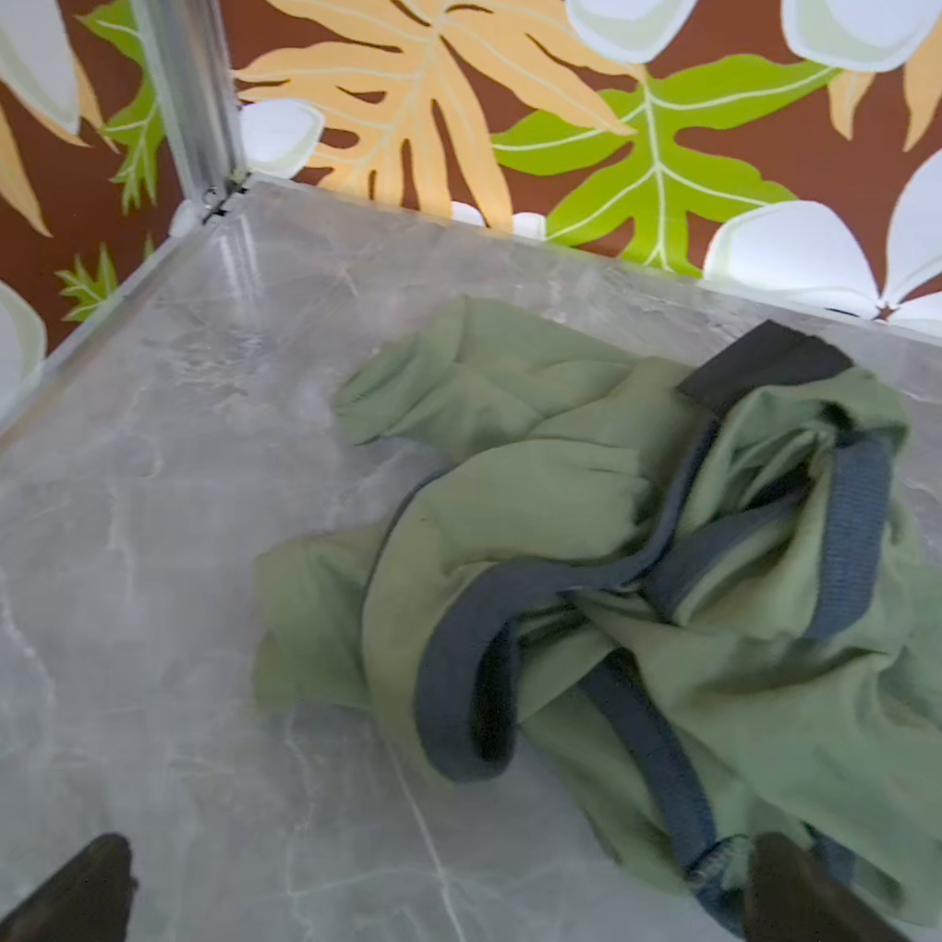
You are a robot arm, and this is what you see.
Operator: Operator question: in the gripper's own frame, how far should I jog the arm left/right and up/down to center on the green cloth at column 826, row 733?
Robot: 10.6 cm to the right, 3.5 cm down
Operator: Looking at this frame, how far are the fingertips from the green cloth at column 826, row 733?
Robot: 12.8 cm
